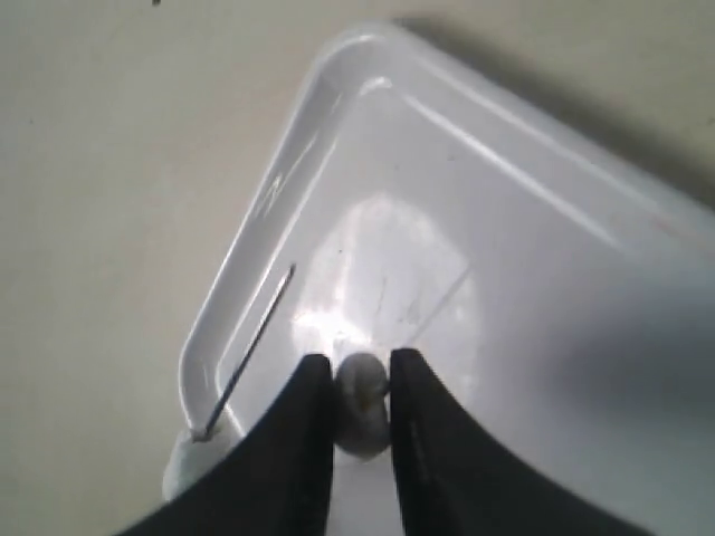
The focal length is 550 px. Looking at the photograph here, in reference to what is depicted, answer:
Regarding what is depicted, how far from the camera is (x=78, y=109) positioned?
1.184 feet

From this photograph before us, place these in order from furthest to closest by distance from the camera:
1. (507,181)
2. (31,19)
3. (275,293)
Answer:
(31,19) → (275,293) → (507,181)

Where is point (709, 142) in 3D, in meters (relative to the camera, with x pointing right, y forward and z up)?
(0.082, 0.128, 0.024)

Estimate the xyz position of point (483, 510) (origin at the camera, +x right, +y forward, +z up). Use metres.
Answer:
(0.014, 0.062, -0.030)

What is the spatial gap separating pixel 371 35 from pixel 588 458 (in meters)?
0.142

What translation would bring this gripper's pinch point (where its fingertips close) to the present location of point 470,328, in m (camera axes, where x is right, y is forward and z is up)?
(0.033, 0.047, 0.008)

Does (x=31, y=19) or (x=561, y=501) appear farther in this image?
(x=31, y=19)

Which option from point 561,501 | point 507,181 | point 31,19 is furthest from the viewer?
point 31,19

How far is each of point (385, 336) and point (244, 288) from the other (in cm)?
8.1

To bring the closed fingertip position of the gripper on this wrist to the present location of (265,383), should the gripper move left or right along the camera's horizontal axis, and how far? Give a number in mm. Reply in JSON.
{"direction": "left", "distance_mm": 40}

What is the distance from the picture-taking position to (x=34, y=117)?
415mm

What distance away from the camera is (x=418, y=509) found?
0.085 metres

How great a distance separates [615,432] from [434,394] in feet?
0.238

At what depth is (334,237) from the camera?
0.675 feet

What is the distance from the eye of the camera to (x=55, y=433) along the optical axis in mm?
389

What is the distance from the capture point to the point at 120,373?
324 mm

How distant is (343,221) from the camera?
0.203 metres

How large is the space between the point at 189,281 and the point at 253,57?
11.2cm

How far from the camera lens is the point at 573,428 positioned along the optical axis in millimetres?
147

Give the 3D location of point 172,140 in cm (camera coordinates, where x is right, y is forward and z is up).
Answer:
(-9.5, 28.5, 5.4)

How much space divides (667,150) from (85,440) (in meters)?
0.364

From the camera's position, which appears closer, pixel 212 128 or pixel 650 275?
pixel 650 275

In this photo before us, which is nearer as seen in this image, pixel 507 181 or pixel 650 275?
pixel 650 275

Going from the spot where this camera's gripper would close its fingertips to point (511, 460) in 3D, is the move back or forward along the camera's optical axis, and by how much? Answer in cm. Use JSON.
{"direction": "back", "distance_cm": 4.5}

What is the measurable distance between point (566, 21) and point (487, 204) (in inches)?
2.10

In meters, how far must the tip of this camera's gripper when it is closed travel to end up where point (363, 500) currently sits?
0.095

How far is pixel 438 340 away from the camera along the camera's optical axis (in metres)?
0.175
